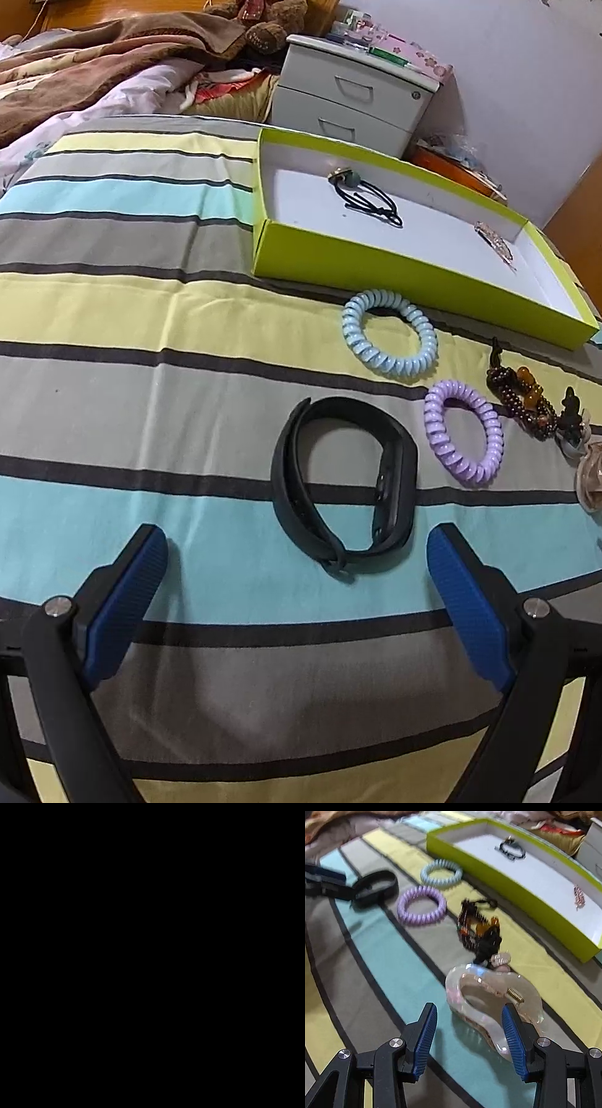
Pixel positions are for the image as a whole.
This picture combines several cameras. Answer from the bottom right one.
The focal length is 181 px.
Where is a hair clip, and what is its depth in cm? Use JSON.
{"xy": [493, 1000], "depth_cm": 12.7}
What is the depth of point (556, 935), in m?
0.182
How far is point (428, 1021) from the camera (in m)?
0.096
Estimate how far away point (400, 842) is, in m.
0.251
